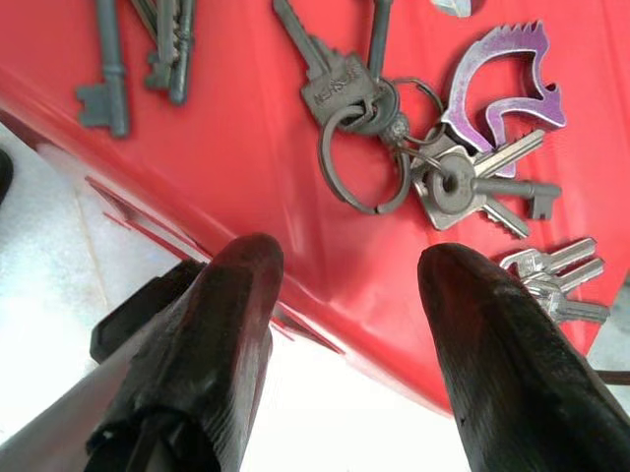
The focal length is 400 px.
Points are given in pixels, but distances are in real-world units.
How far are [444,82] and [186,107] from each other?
89mm

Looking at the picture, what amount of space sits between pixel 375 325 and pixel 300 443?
1.726 feet

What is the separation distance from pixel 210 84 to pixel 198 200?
34 mm

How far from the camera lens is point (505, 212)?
0.14m

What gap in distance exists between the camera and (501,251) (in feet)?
0.48

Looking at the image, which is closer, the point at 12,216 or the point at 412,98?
the point at 412,98

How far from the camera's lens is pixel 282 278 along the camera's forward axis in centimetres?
11.5

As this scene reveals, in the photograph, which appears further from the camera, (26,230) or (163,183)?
(26,230)

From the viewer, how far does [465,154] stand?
13.5 centimetres

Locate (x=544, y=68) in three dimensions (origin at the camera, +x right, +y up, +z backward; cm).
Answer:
(8.8, 6.3, -15.2)

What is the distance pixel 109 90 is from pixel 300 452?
0.59 metres

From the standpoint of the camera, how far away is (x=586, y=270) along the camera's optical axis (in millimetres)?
154

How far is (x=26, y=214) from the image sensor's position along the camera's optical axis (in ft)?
1.60

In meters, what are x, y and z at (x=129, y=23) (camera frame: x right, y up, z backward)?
(-0.052, 0.058, -0.110)

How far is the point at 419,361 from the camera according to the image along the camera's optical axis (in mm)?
138

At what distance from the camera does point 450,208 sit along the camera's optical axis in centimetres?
13.0

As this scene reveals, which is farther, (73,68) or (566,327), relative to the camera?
(566,327)

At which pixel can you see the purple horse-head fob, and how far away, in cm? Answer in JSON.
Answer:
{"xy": [504, 88], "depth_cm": 14.8}
